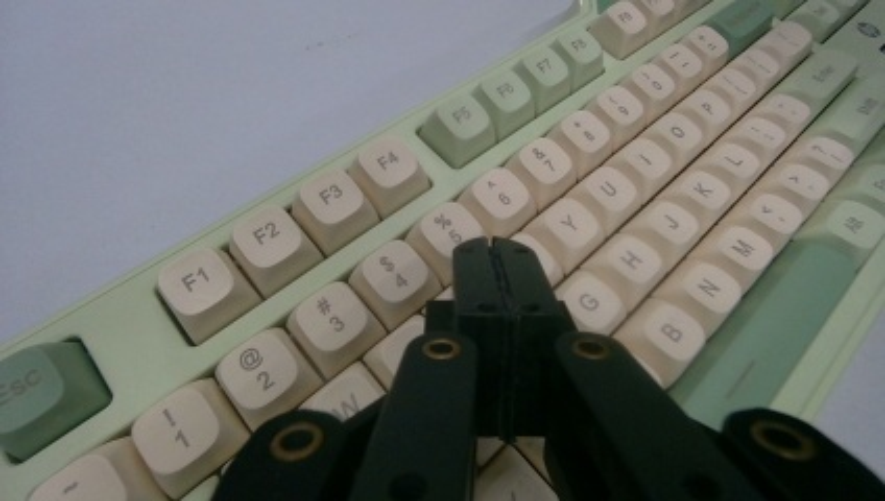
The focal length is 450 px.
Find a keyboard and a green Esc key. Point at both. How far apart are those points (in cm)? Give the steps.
Keyboard: pixel (658, 147), depth ≈ 14.4 cm
Green Esc key: pixel (53, 391), depth ≈ 9.2 cm
Gap in the image plane ≈ 16.1 cm
Depth gap = 14.4 − 9.2 = 5.2 cm
Total distance = √(gap in the image plane² + depth gap²) = √(16.1² + 5.2²) = 16.9 cm
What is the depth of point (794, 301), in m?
0.121
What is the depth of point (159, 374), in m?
0.103
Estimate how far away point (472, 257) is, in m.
0.093
